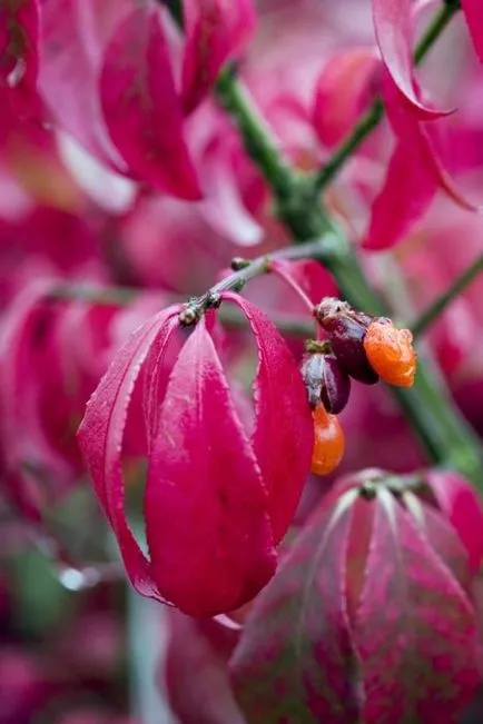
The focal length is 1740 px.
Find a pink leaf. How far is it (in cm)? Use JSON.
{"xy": [205, 492], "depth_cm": 16.9}
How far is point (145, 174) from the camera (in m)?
0.214
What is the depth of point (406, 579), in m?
0.207
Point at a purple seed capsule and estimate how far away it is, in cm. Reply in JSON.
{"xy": [347, 337], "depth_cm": 18.1}
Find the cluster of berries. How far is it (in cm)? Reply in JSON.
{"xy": [351, 362], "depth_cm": 18.1}
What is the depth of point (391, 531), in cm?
21.0
